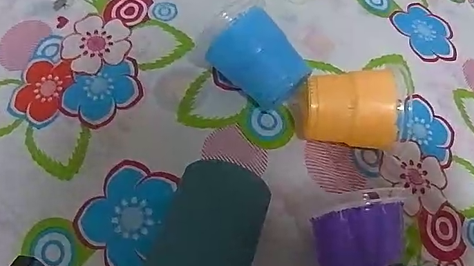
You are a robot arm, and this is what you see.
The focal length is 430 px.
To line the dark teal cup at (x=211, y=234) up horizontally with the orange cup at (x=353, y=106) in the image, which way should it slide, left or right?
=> Right.
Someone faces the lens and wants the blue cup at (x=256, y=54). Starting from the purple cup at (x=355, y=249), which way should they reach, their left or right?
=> Right.
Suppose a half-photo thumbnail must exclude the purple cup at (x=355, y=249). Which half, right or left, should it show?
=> Left.
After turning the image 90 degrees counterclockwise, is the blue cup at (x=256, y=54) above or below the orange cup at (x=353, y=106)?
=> Below.
